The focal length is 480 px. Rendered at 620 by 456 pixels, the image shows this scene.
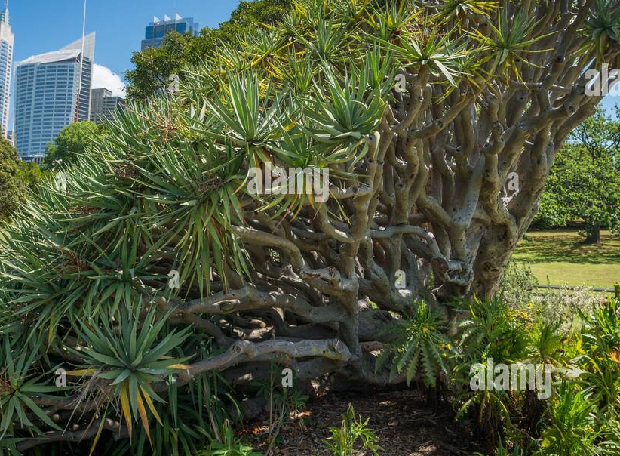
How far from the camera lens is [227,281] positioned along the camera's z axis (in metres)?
4.59

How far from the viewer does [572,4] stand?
661 centimetres

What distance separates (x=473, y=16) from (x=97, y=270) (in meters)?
5.07

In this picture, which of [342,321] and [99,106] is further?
[99,106]

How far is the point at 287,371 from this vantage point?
4741 mm

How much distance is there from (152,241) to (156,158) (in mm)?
786

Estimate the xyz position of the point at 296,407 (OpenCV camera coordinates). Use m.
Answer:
(-0.15, 1.83, 4.92)

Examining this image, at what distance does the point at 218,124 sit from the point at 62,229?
1.78 metres

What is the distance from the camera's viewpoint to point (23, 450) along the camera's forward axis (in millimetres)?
4073

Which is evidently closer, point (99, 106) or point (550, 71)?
point (550, 71)

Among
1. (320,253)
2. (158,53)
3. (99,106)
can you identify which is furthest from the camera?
(99,106)

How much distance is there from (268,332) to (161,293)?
172 cm

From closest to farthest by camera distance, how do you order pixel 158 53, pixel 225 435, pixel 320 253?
1. pixel 225 435
2. pixel 320 253
3. pixel 158 53

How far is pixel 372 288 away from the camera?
550cm

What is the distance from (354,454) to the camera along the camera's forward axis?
14.5 feet

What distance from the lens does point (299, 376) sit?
5160mm

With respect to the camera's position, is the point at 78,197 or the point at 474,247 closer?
the point at 78,197

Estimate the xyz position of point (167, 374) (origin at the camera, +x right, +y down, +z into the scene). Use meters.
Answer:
(-1.01, 1.03, 3.33)

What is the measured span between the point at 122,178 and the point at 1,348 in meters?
1.76

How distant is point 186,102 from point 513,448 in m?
4.78

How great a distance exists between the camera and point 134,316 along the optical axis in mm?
3660

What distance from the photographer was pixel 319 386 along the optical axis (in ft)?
18.5

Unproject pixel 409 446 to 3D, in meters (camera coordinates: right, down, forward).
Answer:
(0.94, 2.09, 4.67)
